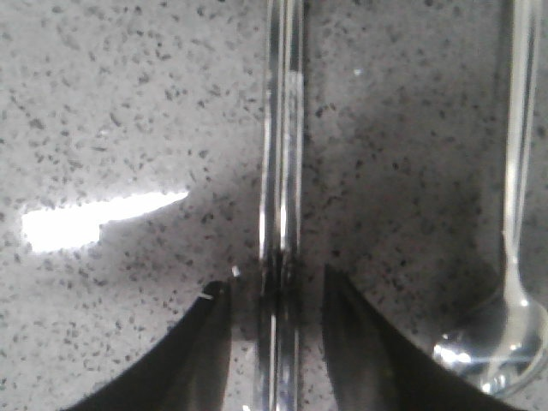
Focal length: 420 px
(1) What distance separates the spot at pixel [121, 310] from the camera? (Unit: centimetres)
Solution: 12.9
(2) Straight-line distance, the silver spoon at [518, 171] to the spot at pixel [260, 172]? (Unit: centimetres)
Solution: 7.5
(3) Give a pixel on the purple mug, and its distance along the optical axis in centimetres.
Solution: Purple mug not found
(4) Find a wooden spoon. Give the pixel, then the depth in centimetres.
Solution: No wooden spoon in this image
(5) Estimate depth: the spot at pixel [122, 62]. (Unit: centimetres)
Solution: 11.3
